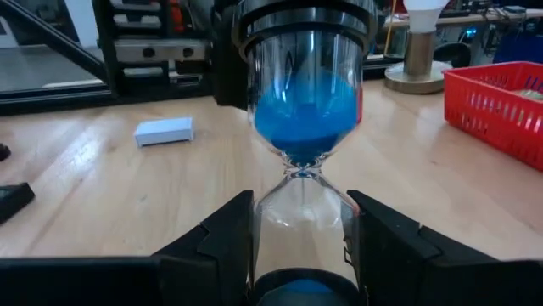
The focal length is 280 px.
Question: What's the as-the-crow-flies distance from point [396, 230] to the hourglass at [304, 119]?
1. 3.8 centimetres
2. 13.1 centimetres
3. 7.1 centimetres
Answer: 1

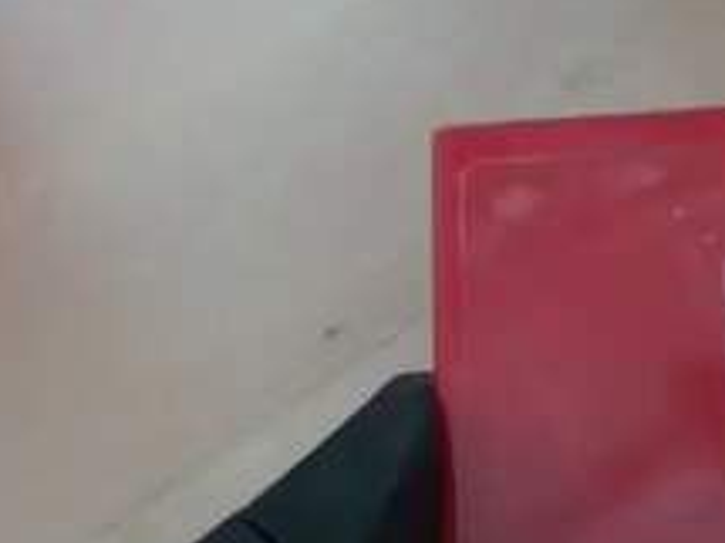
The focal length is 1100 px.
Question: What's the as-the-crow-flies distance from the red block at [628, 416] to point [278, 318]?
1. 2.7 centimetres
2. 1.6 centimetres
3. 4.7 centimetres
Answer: 3

